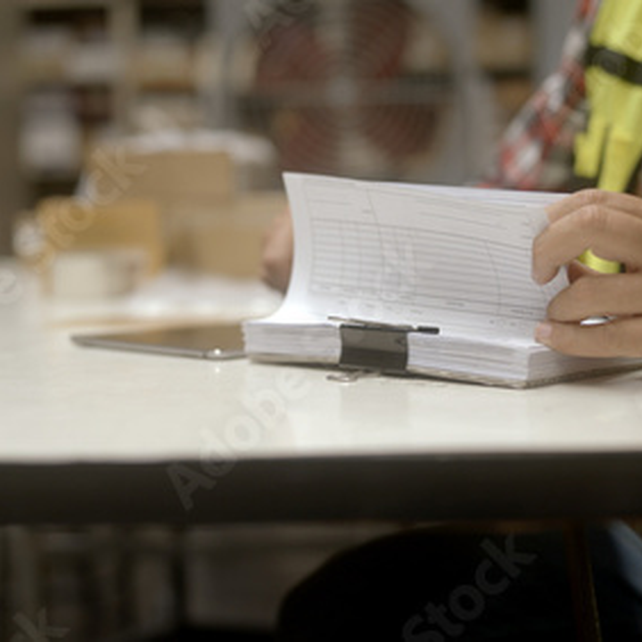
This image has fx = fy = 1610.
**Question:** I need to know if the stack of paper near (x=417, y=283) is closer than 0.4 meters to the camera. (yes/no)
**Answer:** No.

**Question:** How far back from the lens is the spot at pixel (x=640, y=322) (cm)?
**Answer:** 82.9 centimeters.

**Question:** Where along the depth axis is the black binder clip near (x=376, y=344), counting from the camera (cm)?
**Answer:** 91.1 centimeters.

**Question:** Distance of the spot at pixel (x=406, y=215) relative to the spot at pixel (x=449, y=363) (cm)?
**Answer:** 8.6 centimeters.

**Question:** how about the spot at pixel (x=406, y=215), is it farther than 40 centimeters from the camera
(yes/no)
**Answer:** Yes.

